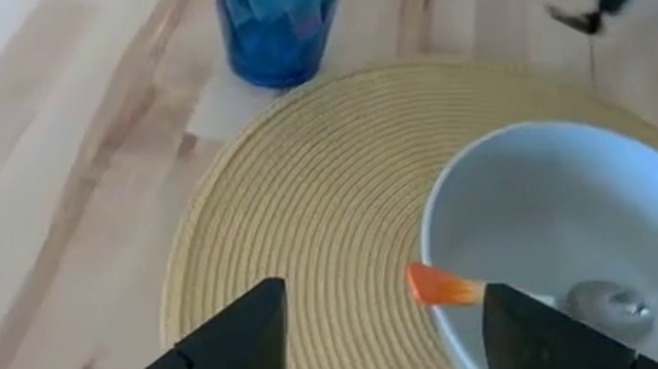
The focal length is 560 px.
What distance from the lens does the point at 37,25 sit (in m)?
0.383

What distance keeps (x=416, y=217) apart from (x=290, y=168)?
0.261ft

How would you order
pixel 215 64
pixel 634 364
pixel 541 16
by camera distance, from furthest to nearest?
pixel 541 16 > pixel 215 64 > pixel 634 364

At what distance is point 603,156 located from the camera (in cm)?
29.5

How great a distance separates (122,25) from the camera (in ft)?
1.291

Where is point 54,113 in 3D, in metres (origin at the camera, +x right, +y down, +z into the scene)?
(-0.166, -0.043, 0.342)

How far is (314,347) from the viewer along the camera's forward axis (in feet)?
0.899

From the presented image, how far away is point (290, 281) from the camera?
0.293m

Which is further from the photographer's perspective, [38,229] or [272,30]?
[272,30]

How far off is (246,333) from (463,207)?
8.74 inches

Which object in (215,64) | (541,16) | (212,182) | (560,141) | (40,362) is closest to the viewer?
(40,362)

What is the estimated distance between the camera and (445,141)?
36.4 centimetres

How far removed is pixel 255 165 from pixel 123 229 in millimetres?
81

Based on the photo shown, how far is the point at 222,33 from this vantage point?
0.361 metres

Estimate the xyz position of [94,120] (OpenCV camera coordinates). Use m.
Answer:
(-0.142, -0.038, 0.343)

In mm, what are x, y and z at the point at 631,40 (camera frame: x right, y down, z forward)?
(245, -116, 452)

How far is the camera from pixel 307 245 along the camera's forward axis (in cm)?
30.7

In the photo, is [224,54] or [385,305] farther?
[224,54]

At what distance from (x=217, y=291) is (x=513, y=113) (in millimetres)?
234

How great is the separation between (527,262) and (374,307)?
92 mm

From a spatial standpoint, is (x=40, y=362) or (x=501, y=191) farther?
(x=501, y=191)

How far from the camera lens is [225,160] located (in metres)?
0.327

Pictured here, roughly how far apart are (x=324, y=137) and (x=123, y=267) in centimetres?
14.0
